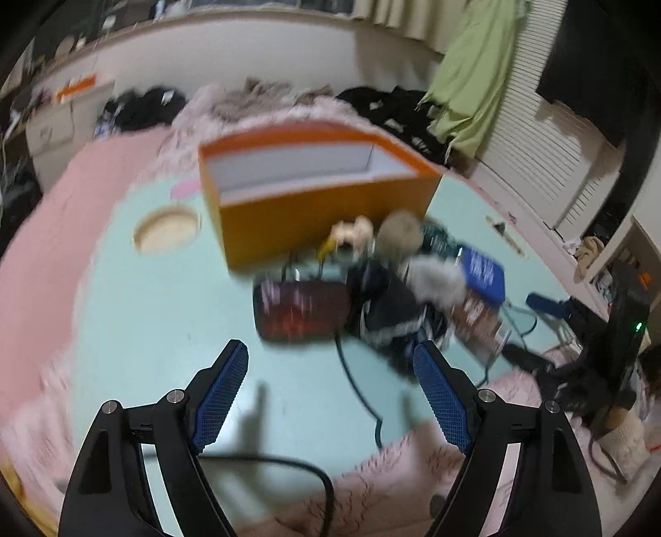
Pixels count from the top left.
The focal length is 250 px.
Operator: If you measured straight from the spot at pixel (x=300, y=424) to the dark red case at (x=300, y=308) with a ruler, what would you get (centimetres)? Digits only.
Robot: 6.9
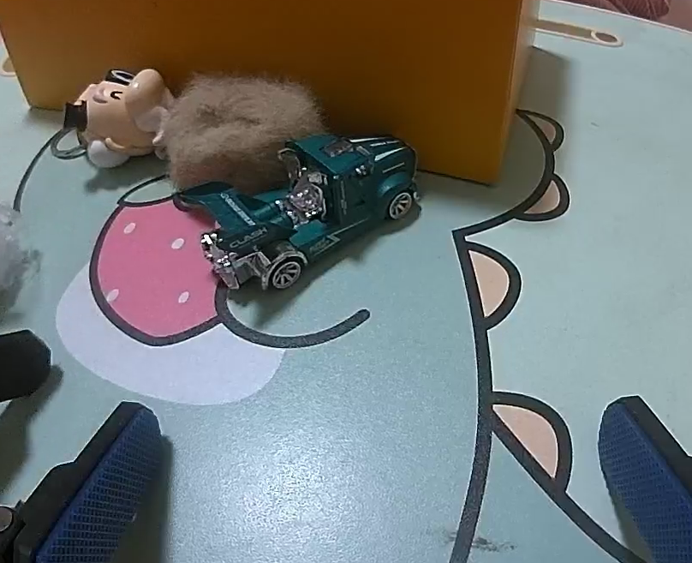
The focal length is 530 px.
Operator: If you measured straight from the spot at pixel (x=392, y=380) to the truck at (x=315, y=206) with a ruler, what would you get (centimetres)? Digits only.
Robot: 5.2
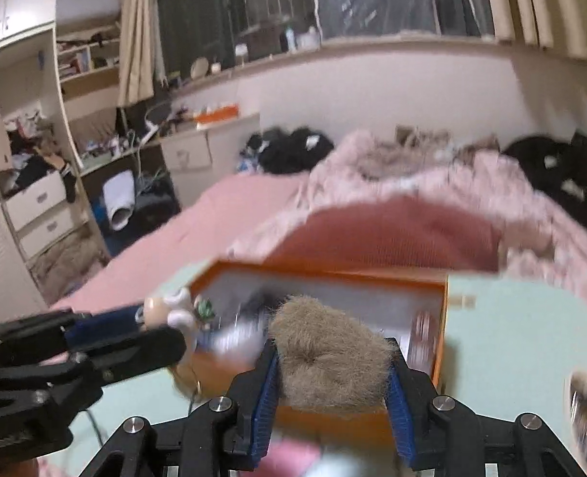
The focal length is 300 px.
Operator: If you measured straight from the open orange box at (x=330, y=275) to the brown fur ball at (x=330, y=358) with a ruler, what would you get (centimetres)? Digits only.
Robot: 17.4
